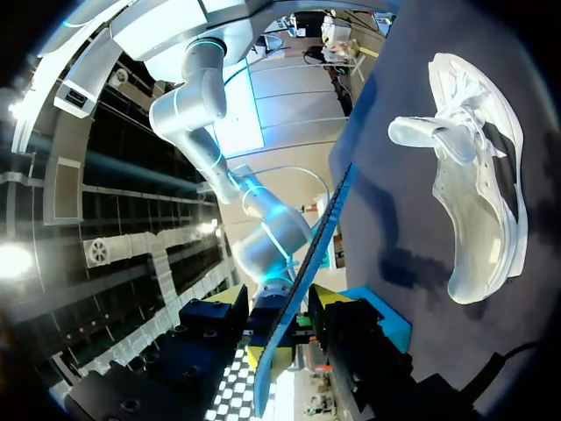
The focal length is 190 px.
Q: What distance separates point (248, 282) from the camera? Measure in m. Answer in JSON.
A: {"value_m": 2.541}
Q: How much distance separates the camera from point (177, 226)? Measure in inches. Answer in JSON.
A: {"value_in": 204.9}
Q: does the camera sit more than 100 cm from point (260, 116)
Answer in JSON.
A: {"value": true}
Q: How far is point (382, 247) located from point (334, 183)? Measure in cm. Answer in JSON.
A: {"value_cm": 52.9}
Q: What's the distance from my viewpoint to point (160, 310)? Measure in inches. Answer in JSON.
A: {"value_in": 141.8}
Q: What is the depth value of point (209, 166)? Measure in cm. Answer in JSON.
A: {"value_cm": 46.1}
